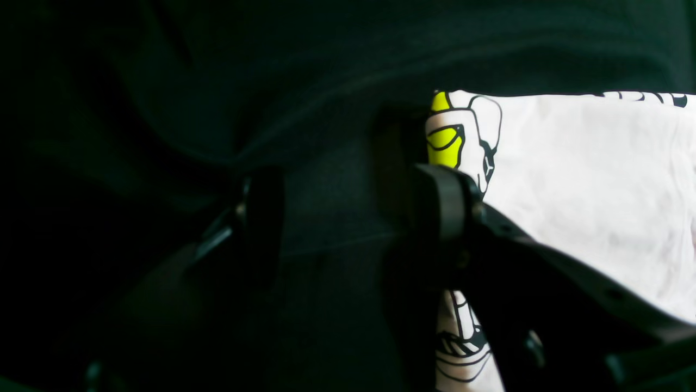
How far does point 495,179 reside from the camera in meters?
0.24

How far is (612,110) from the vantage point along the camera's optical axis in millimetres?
247

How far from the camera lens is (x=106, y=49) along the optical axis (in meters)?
0.18

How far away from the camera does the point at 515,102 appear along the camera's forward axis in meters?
0.24

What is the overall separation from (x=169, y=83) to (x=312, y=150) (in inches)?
3.93

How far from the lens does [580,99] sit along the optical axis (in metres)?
0.24

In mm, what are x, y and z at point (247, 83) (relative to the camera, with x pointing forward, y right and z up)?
(204, -73, 80)

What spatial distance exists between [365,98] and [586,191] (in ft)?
0.65

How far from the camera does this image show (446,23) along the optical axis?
0.23 meters

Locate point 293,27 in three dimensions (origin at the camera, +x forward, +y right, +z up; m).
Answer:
(0.216, -0.045, 0.126)

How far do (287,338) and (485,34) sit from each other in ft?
0.94

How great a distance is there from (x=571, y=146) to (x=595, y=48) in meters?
0.09

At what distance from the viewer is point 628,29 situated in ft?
0.82

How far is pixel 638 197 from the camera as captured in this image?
0.25 meters

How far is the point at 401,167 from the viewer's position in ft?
0.75

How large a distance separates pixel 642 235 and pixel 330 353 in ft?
0.91

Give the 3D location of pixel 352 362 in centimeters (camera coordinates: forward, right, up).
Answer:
(22.9, -0.1, -12.7)

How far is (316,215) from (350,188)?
0.03m
